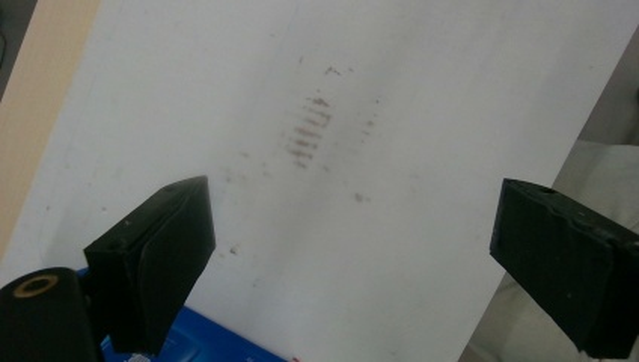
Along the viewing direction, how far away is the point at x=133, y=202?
35.8 centimetres
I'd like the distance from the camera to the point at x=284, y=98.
33.5 centimetres
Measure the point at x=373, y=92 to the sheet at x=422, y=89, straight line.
4.8 centimetres
